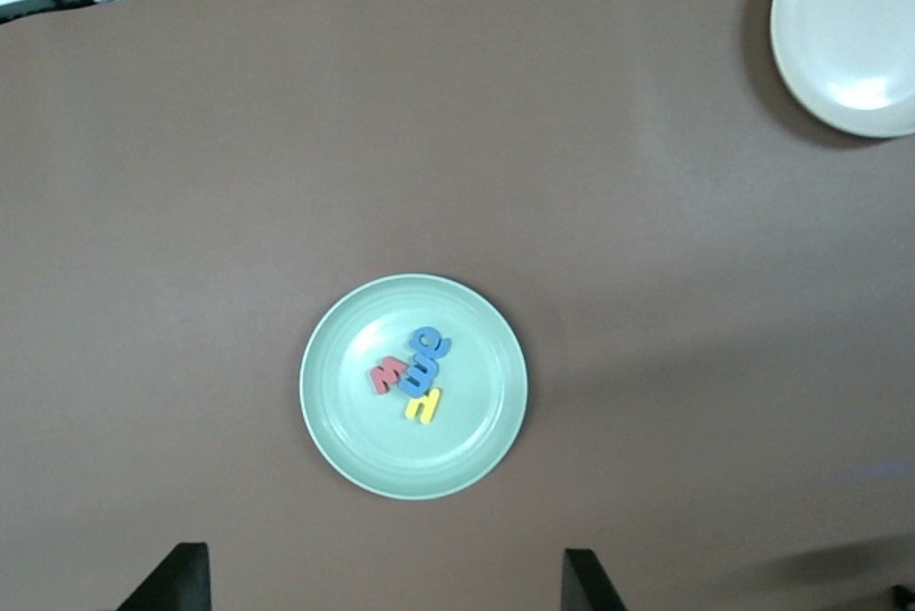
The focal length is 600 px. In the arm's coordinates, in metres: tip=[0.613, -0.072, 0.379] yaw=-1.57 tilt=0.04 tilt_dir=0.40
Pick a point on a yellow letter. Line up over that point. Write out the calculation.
Yellow letter: at (422, 402)
Going straight down, the gripper lands at: (422, 400)
Offset right in the image ≈ 0.000 m
Offset up in the image ≈ -0.002 m
Image right, in the arm's axes = (cos(yaw), sin(yaw)) = (cos(-1.57), sin(-1.57)) = (0.001, -1.000)
Image up, in the arm's axes = (-sin(yaw), cos(yaw)) = (1.000, 0.001)
Move = offset right × image right + offset up × image up = 0.000 × (0.001, -1.000) + (-0.002) × (1.000, 0.001) = (-0.002, 0.000) m
Goal = tip + move = (0.613, -0.072) + (-0.002, 0.000) = (0.611, -0.072) m
Distance to move = √((-0.002)² + 0.000²) = 0.002 m
Lined up before the move (within 0.02 m)? 0.002 < 0.02, so yes
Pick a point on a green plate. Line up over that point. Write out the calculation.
Green plate: at (333, 429)
Going straight down, the gripper lands at: (422, 400)
Offset right in the image ≈ -0.081 m
Offset up in the image ≈ -0.024 m
Image right, in the arm's axes = (cos(yaw), sin(yaw)) = (cos(-1.57), sin(-1.57)) = (0.001, -1.000)
Image up, in the arm's axes = (-sin(yaw), cos(yaw)) = (1.000, 0.001)
Move = offset right × image right + offset up × image up = -0.081 × (0.001, -1.000) + (-0.024) × (1.000, 0.001) = (-0.024, 0.081) m
Goal = tip + move = (0.613, -0.072) + (-0.024, 0.081) = (0.589, 0.009) m
Distance to move = √((-0.024)² + 0.081²) = 0.084 m
Lined up before the move (within 0.02 m)? 0.084 ≥ 0.02, so no
